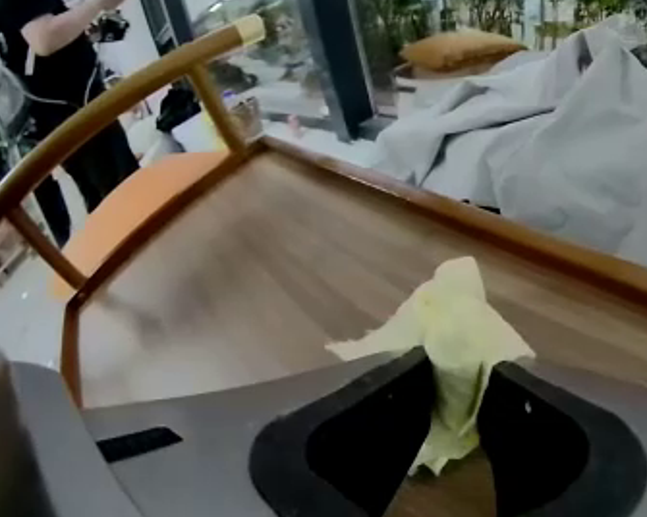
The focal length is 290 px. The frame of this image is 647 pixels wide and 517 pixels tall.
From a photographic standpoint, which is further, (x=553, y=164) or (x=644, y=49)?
(x=644, y=49)

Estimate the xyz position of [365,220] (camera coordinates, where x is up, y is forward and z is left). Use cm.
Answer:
(2.5, 19.4, -2.7)

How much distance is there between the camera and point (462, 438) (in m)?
0.100

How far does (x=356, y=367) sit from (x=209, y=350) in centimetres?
12.4

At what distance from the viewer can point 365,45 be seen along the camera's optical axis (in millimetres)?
763

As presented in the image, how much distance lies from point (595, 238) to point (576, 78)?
0.249 m

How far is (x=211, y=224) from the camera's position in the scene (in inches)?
11.08

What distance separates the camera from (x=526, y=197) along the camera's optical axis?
253 millimetres

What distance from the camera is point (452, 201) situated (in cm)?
15.2

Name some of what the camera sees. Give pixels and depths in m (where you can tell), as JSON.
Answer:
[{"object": "person", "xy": [64, 39]}, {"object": "cloth", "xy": [450, 336], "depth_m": 0.095}]

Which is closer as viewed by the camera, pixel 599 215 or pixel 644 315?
pixel 644 315

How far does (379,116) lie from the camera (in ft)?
2.880

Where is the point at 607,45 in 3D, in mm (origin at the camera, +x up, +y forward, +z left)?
(235, 158, -283)

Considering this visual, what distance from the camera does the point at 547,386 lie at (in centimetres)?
6.1

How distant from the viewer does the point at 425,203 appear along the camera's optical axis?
16.5 centimetres

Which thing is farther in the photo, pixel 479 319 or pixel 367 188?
pixel 367 188

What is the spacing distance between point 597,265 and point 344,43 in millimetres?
898

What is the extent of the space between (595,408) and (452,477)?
7.0 centimetres
